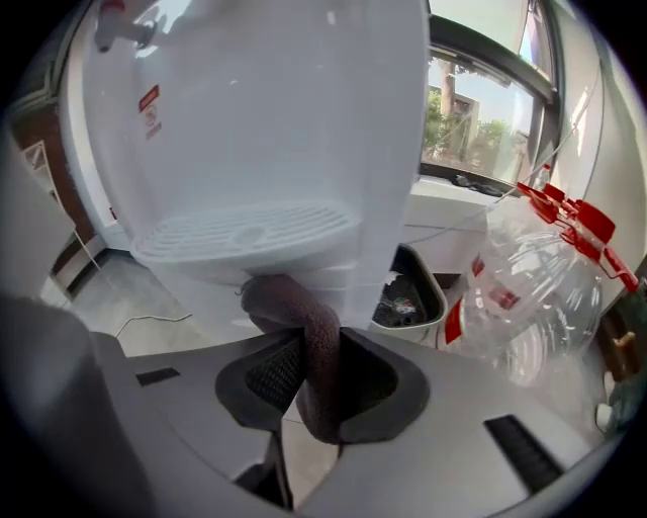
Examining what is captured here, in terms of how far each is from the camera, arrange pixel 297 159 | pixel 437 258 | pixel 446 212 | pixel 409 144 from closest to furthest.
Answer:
pixel 409 144, pixel 297 159, pixel 446 212, pixel 437 258

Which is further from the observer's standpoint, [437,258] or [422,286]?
[437,258]

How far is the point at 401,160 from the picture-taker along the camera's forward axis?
71mm

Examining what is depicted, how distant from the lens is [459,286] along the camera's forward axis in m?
0.467

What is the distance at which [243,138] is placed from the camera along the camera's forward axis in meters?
0.082

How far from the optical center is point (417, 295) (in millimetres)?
381

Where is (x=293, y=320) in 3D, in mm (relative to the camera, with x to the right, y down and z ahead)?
(-20, 43, 95)

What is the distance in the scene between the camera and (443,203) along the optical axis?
0.354 m

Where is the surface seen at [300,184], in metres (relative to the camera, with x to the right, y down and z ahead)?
(-0.016, -0.048, 0.100)

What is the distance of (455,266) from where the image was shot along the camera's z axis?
0.470 m

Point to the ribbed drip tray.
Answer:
(243,238)

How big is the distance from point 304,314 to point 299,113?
0.124m

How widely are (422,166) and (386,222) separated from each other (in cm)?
66.9

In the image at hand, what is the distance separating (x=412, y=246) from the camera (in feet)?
1.481

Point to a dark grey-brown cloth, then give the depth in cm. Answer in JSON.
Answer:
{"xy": [321, 349], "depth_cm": 9.1}

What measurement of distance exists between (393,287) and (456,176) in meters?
0.576

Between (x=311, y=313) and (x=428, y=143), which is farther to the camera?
(x=428, y=143)

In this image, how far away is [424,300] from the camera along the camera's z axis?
0.354 meters

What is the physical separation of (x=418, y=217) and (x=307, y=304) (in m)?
0.431
